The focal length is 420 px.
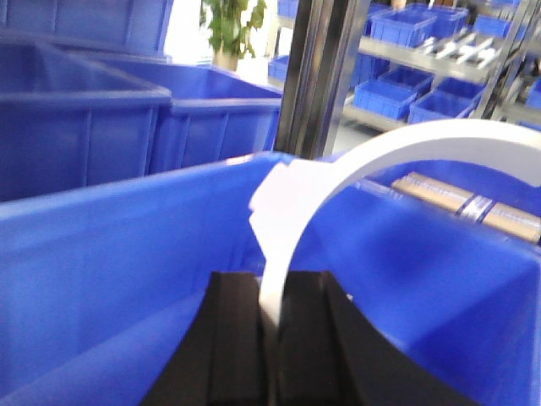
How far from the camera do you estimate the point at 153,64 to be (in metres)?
0.938

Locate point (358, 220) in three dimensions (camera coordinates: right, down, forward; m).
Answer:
(0.098, 0.037, 0.474)

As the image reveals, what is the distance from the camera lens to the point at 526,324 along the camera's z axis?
1.156ft

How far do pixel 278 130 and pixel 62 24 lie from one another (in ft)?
1.916

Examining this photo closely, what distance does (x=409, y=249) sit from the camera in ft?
1.477

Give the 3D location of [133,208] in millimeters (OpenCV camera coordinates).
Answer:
(-113, 17, 352)

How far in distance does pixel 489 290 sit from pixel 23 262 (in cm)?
40.0

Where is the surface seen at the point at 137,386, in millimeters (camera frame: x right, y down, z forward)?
(-113, 169, 362)

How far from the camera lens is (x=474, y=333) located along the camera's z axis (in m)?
0.427

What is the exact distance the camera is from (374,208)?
462 mm

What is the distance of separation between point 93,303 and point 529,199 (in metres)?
0.734

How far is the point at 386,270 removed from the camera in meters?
0.470

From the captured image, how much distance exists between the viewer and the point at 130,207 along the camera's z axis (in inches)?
13.73

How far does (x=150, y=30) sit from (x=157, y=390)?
1.238 metres

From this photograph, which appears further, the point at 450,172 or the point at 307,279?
the point at 450,172

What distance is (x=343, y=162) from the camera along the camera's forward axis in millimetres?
116

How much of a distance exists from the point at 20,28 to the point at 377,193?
85.5 centimetres

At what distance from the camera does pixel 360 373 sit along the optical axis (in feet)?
0.238

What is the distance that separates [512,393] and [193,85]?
90.3cm

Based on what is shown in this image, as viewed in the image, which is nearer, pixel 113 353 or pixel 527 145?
pixel 527 145

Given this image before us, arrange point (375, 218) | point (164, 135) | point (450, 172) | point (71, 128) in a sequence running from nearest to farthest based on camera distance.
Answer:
1. point (375, 218)
2. point (71, 128)
3. point (164, 135)
4. point (450, 172)

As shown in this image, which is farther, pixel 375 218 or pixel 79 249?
pixel 375 218

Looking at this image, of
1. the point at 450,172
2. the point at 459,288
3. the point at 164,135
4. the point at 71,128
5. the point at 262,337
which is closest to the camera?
the point at 262,337
